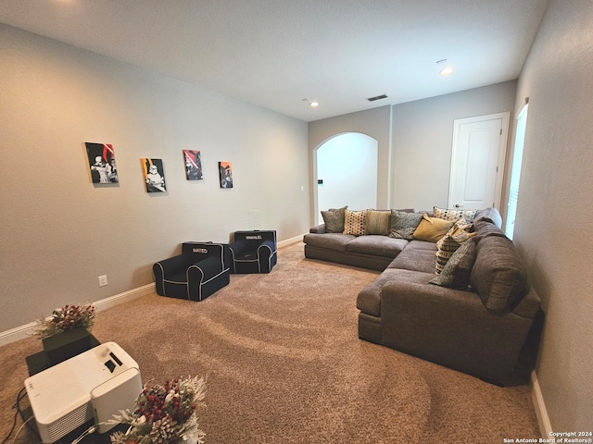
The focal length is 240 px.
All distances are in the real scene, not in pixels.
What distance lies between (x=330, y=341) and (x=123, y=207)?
2774mm

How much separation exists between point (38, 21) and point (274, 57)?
2.08 meters

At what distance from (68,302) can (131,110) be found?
2.27 metres

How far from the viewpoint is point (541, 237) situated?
5.45ft

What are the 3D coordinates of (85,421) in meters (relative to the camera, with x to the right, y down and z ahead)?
(-1.02, 0.96, 1.15)

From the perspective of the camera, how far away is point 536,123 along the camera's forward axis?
213cm

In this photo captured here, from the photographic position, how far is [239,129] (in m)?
4.19

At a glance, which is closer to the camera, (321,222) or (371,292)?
(371,292)

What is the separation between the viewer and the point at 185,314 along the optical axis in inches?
103

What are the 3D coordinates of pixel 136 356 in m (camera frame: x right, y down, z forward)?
(-1.32, 1.11, 1.98)

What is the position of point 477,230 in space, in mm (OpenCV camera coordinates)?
(1838, 89, 2430)

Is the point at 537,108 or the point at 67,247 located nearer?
the point at 537,108

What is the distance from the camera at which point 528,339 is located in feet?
5.46

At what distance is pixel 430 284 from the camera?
188 cm

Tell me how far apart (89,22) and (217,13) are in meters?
1.13

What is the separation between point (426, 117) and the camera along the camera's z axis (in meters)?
4.46

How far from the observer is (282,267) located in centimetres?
401

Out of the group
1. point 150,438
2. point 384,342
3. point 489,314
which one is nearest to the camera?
point 150,438

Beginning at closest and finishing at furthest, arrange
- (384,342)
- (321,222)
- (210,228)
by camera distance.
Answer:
(384,342) → (210,228) → (321,222)

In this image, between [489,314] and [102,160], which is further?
[102,160]

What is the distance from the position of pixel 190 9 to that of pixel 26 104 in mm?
1769

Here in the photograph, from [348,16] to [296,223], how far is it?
417cm

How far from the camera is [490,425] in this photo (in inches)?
52.6
